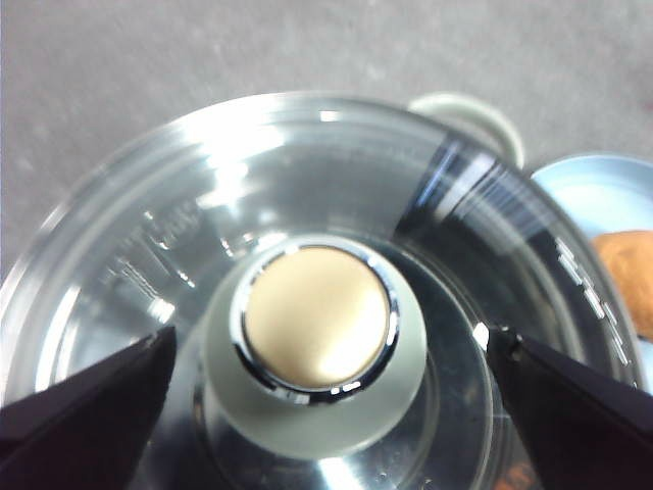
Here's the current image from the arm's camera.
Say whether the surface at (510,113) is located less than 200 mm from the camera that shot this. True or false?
False.
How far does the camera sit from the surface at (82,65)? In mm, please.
406
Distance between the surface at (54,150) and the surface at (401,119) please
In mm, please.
293
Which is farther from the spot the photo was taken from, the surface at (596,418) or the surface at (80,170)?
surface at (80,170)
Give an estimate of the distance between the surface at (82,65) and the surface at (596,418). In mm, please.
457
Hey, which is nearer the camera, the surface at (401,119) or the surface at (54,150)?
surface at (401,119)
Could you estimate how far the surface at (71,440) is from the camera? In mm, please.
87
